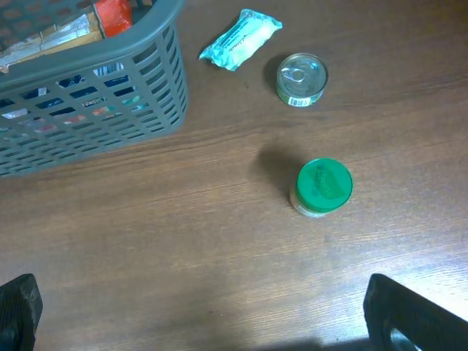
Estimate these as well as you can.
Vertical direction of the green-lidded jar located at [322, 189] from the basket located at [91, 98] in the frame: down
With respect to the basket located at [91, 98], the green-lidded jar is positioned to the right in the frame.
